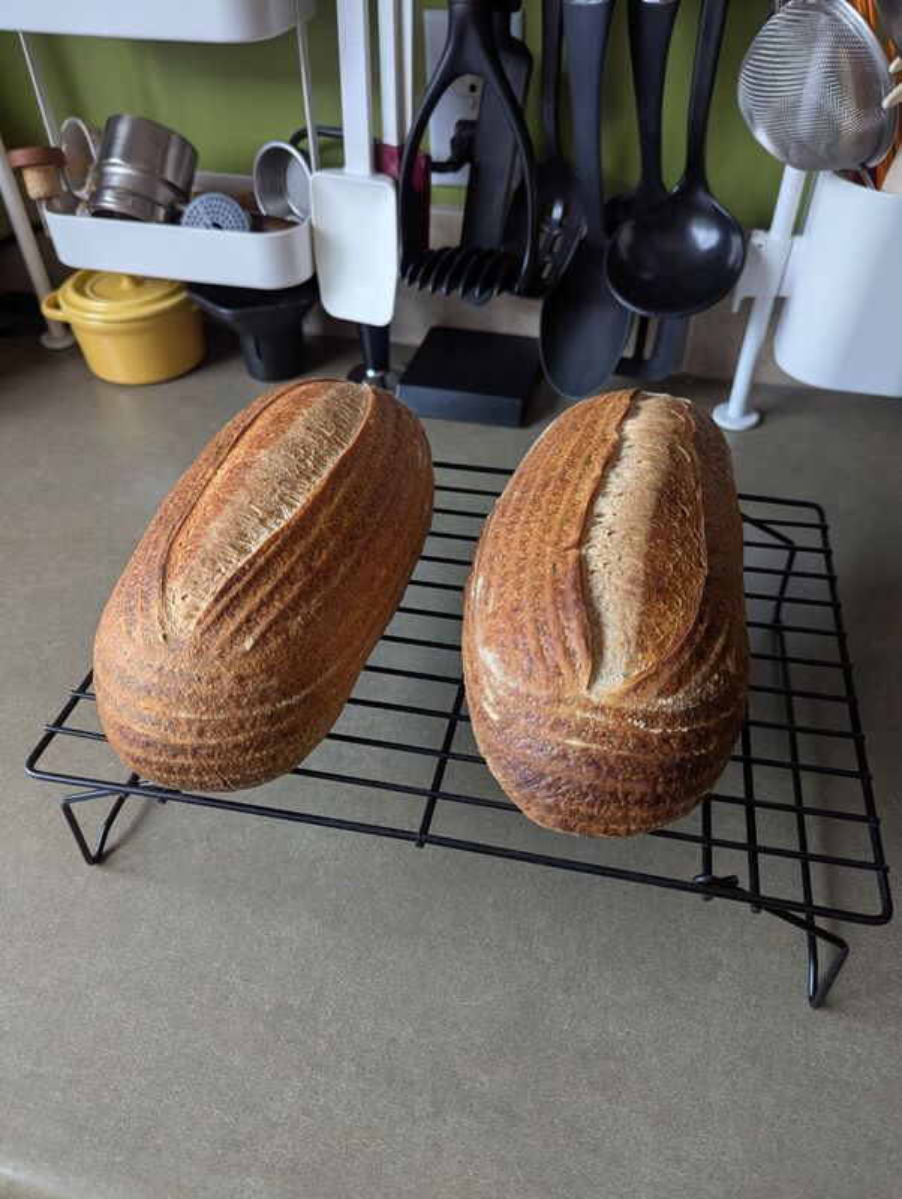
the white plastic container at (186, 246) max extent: 212 millimeters
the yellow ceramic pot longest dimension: 146 millimeters
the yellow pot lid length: 110 millimeters
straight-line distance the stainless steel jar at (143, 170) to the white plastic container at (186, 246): 73 millimeters
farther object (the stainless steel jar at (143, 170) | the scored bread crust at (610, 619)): The stainless steel jar
